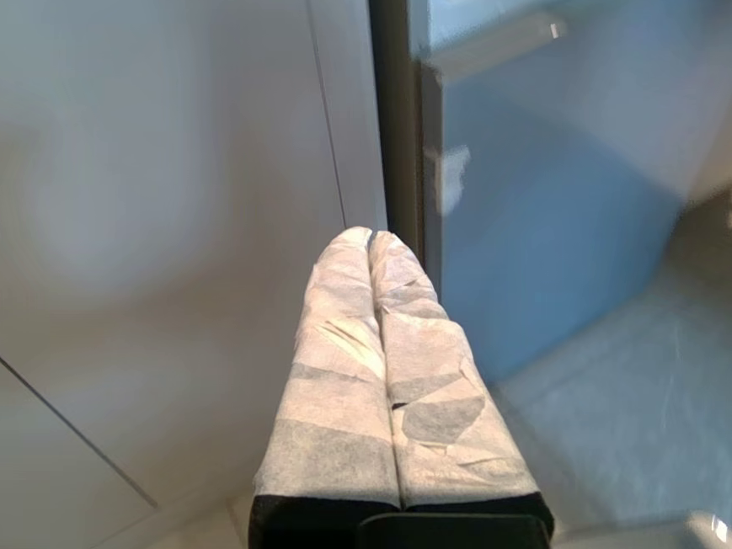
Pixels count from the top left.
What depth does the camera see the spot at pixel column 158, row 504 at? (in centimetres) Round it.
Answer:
101 cm
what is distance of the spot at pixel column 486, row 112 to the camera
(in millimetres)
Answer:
674 mm
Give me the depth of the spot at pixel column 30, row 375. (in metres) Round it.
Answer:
0.65 m
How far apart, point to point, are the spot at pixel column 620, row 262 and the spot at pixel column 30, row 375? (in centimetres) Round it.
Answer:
109 cm
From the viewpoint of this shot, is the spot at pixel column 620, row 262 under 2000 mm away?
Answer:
yes
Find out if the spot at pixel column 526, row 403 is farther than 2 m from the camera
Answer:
no
